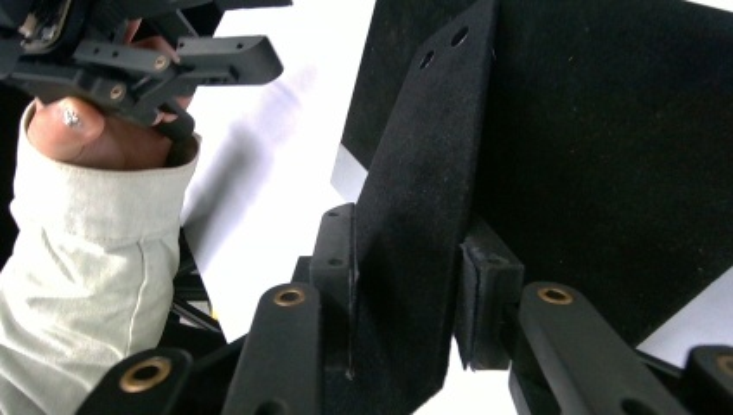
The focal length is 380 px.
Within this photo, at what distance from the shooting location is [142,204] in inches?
9.93

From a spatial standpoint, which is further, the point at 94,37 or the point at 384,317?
the point at 94,37

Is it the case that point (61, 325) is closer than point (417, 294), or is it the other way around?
point (417, 294)

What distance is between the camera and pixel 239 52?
161 millimetres

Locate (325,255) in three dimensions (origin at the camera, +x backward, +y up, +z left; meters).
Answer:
(-0.081, -0.010, 0.009)

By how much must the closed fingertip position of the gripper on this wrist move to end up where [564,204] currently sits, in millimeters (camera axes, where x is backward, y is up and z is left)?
(-23, 7, -63)

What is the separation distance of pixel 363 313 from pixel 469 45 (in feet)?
0.313

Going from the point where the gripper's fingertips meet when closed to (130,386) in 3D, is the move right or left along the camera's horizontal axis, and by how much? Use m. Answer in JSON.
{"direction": "left", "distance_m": 0.043}

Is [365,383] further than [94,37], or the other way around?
[94,37]

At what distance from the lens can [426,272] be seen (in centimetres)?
8.9

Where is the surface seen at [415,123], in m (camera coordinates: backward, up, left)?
(-0.151, 0.034, -0.020)

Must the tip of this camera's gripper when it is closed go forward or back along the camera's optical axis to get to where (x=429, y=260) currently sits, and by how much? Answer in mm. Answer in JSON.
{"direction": "back", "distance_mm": 23}

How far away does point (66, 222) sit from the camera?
0.779 feet

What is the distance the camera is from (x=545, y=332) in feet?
0.199

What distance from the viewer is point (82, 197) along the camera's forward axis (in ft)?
0.747

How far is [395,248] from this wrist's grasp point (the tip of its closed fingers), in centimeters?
0.6

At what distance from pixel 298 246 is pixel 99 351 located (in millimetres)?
235

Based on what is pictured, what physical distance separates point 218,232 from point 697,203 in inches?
12.33

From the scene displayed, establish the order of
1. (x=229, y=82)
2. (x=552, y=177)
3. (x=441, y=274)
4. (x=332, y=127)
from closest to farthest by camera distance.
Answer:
(x=441, y=274) < (x=552, y=177) < (x=229, y=82) < (x=332, y=127)

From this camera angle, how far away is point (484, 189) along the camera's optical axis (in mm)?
150

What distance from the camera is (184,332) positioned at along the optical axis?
473 mm

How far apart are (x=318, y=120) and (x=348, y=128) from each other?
1.34 inches

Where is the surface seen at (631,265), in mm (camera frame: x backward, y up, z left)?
(-122, -19, -87)

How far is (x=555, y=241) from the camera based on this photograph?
0.123 metres

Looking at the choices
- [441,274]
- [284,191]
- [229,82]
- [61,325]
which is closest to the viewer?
[441,274]

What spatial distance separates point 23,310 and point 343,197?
0.958 feet

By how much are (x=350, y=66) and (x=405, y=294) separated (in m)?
0.184
